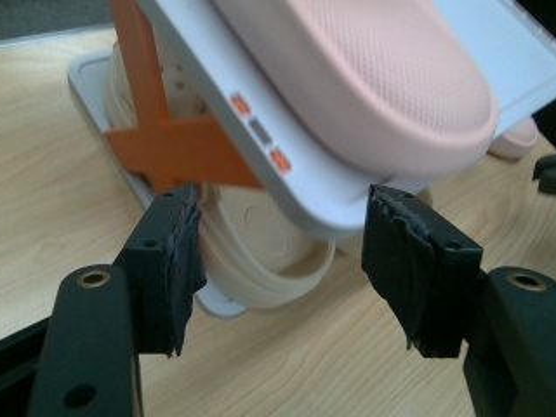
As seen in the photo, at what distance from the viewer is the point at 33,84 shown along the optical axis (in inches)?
11.80

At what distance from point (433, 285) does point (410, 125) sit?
0.253 ft

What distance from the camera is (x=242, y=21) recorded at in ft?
0.473

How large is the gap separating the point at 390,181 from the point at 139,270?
111 mm

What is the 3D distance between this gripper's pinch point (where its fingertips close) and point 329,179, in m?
0.037

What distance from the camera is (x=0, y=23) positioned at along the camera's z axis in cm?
106.8

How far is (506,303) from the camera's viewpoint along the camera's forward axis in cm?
6.6

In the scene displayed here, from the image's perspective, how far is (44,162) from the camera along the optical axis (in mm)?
274

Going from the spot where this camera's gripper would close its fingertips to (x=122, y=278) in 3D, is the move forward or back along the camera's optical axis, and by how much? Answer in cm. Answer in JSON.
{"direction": "back", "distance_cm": 4.4}

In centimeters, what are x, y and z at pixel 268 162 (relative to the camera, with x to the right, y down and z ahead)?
(-0.4, -1.6, 13.5)

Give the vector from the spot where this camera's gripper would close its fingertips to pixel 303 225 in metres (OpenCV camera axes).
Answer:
(0.009, 0.004, 0.024)

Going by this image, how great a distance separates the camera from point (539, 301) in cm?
6.7

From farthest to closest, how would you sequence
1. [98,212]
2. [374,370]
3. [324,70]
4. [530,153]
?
1. [530,153]
2. [374,370]
3. [98,212]
4. [324,70]

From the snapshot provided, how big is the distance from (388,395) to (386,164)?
0.731 feet

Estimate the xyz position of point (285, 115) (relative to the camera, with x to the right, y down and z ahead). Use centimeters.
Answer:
(0.3, -3.6, 14.8)

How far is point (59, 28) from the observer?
1141mm

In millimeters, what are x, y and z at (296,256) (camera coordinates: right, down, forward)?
(12, 34, 270)

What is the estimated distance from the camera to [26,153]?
0.892ft

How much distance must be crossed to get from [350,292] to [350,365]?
0.058 m

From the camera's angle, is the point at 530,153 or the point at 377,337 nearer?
the point at 377,337

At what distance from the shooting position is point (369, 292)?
1.085 feet

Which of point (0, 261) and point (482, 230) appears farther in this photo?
point (482, 230)

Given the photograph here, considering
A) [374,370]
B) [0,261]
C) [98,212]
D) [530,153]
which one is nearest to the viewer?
[0,261]

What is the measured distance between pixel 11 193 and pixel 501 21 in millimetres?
352

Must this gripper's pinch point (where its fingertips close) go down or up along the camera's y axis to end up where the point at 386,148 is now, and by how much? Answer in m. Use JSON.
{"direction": "up", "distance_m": 0.024}

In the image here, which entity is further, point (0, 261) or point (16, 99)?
point (16, 99)

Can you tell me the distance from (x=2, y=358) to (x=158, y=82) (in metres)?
0.153
